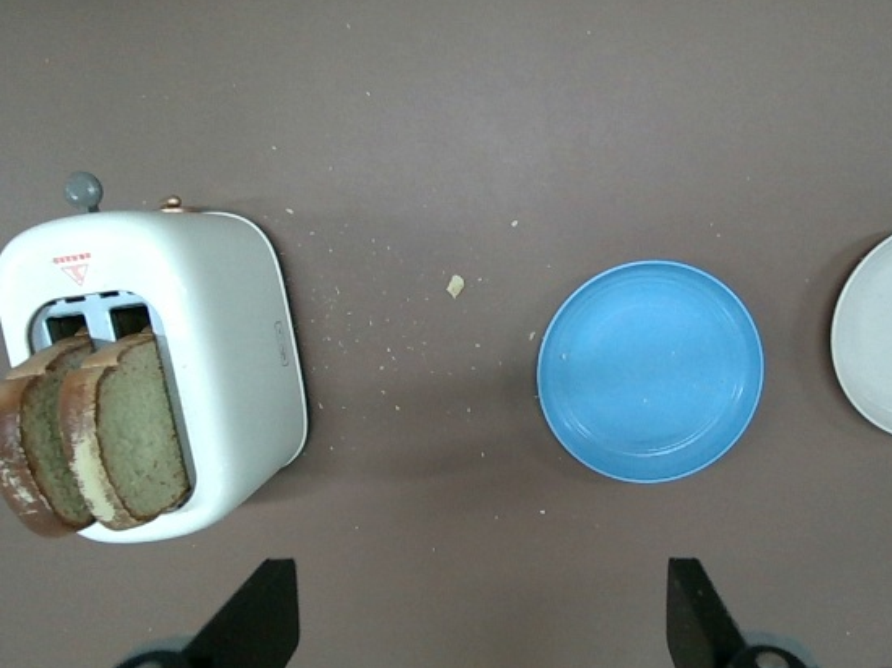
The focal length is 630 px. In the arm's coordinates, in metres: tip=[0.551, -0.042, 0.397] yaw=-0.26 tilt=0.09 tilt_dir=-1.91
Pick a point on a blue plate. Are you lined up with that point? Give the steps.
Blue plate: pixel (651, 367)
Going straight down, the gripper lands at: (516, 324)
Offset right in the picture ~ 0.120 m
Offset up in the picture ~ -0.040 m
Picture right, in the arm's axes = (cos(yaw), sin(yaw)) = (cos(-0.26), sin(-0.26)) = (0.966, -0.257)
Picture up, in the arm's axes = (-sin(yaw), cos(yaw)) = (0.257, 0.966)
Move = offset right * picture right + offset up * picture up = 0.120 * (0.966, -0.257) + (-0.040) * (0.257, 0.966) = (0.106, -0.069) m
Goal = tip + move = (0.551, -0.042) + (0.106, -0.069) = (0.657, -0.111) m
Distance to move = sqrt(0.106**2 + (-0.069)**2) = 0.126 m
Lined up (within 0.02 m)? 0.126 >= 0.02, so no
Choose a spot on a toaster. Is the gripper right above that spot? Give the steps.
Toaster: pixel (179, 271)
Going straight down, the gripper lands at: (516, 324)
Offset right in the picture ~ -0.211 m
Offset up in the picture ~ 0.063 m
Picture right, in the arm's axes = (cos(yaw), sin(yaw)) = (cos(-0.26), sin(-0.26)) = (0.966, -0.257)
Picture up, in the arm's axes = (-sin(yaw), cos(yaw)) = (0.257, 0.966)
Move = offset right * picture right + offset up * picture up = -0.211 * (0.966, -0.257) + 0.063 * (0.257, 0.966) = (-0.188, 0.115) m
Goal = tip + move = (0.551, -0.042) + (-0.188, 0.115) = (0.363, 0.073) m
Distance to move = sqrt((-0.188)**2 + 0.115**2) = 0.220 m
Lined up (within 0.02 m)? 0.220 >= 0.02, so no
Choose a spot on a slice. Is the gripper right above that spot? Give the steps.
Slice: pixel (117, 412)
Going straight down, the gripper lands at: (516, 324)
Offset right in the picture ~ -0.227 m
Offset up in the picture ~ -0.014 m
Picture right, in the arm's axes = (cos(yaw), sin(yaw)) = (cos(-0.26), sin(-0.26)) = (0.966, -0.257)
Picture up, in the arm's axes = (-sin(yaw), cos(yaw)) = (0.257, 0.966)
Move = offset right * picture right + offset up * picture up = -0.227 * (0.966, -0.257) + (-0.014) * (0.257, 0.966) = (-0.223, 0.045) m
Goal = tip + move = (0.551, -0.042) + (-0.223, 0.045) = (0.328, 0.003) m
Distance to move = sqrt((-0.223)**2 + 0.045**2) = 0.227 m
Lined up (within 0.02 m)? 0.227 >= 0.02, so no
